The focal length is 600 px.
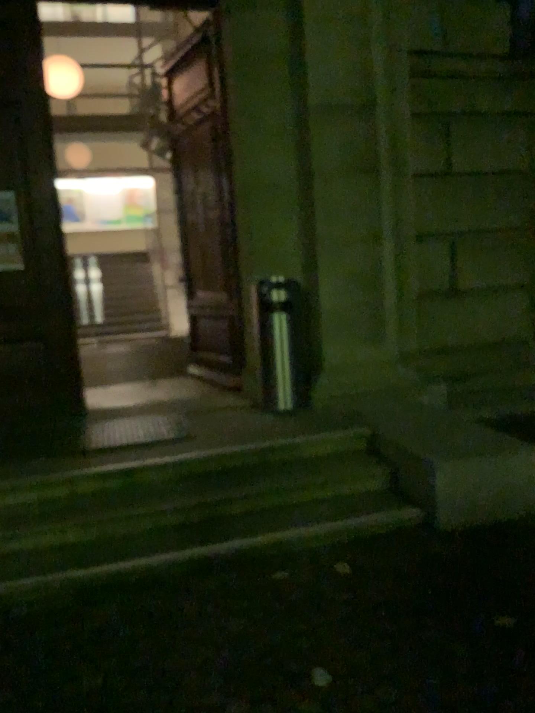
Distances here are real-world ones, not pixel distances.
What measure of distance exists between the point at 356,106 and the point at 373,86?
208 millimetres

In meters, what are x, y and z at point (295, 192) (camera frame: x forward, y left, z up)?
(4.93, -0.24, 1.27)

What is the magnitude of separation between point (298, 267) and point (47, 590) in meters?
3.06

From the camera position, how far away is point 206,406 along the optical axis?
4730mm

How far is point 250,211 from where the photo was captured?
15.9ft

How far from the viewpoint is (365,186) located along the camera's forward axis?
4.77 meters

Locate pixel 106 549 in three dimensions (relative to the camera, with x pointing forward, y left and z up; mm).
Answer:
(3207, 850, -1061)

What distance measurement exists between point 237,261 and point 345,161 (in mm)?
1157

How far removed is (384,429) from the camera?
4008 mm

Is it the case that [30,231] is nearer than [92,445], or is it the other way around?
[92,445]

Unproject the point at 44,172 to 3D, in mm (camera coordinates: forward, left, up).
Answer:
(4887, 1791, 1422)

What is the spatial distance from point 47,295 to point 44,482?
1.95 meters

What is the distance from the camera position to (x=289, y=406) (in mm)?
4609

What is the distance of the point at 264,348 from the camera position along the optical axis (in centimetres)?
461

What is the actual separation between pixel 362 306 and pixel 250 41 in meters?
2.24

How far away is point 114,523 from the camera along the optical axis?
11.1 feet

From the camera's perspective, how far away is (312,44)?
15.0 feet

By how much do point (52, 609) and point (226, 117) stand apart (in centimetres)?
367

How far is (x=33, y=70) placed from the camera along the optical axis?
15.7 ft

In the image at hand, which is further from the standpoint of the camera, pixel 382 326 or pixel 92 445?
pixel 382 326
